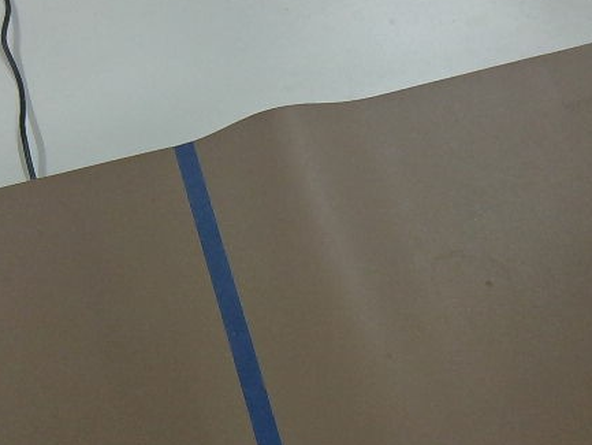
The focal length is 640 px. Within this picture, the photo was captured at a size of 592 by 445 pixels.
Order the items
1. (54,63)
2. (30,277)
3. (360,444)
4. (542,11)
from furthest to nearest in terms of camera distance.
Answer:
1. (542,11)
2. (54,63)
3. (30,277)
4. (360,444)

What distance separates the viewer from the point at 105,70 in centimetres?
47.8

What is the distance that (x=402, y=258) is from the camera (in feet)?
1.006

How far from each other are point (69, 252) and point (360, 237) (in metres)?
0.140

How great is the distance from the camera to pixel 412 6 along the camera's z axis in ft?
1.677

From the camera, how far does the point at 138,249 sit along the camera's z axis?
308 mm

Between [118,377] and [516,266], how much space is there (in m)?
0.194

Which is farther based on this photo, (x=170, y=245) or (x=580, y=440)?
(x=170, y=245)

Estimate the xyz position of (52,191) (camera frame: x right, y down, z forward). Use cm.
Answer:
(-12.0, -1.5, 32.2)

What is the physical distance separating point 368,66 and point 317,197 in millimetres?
201

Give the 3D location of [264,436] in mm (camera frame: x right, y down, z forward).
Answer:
(-14, 92, 272)

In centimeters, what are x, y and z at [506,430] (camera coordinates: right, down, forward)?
(9.3, 9.2, 27.3)

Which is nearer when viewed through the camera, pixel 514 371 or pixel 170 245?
pixel 514 371

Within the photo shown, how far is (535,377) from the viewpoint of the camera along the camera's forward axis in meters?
0.283

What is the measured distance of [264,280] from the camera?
0.301 metres

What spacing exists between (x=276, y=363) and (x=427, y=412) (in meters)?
0.070

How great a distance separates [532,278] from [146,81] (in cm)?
31.0

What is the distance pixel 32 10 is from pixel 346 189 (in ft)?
1.060

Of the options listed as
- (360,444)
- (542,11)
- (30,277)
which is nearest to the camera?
(360,444)

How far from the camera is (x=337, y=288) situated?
0.983 ft

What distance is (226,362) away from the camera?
0.285m

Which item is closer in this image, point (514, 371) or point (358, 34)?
point (514, 371)

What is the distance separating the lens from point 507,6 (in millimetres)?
513
